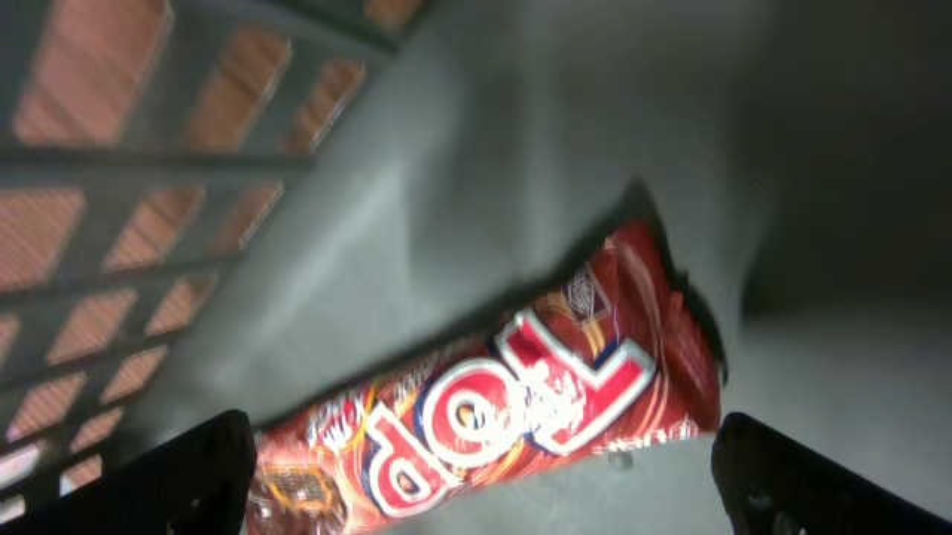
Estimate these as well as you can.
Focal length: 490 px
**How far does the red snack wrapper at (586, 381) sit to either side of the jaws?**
Best guess: 2.5 cm to the right.

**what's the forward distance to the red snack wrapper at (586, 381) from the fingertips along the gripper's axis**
1.5 cm or so.

